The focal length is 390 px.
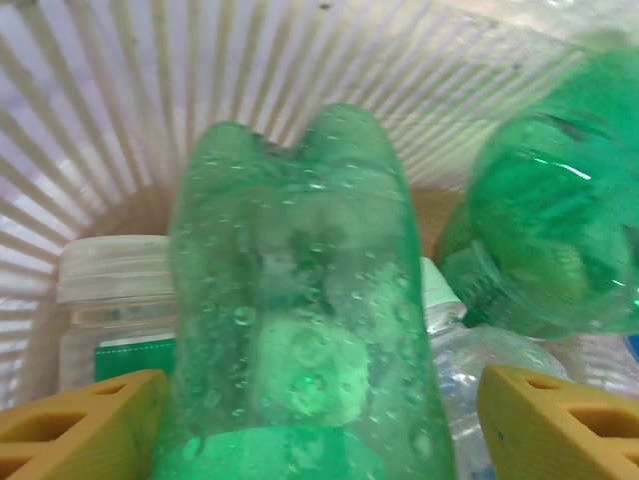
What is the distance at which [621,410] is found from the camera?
69 millimetres

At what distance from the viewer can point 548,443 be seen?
66 millimetres

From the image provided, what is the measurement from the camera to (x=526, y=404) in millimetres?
72

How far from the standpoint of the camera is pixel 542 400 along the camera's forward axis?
7.1 cm

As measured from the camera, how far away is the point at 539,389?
0.078 metres

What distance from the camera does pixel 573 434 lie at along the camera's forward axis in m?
0.062

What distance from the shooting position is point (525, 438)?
0.073 m
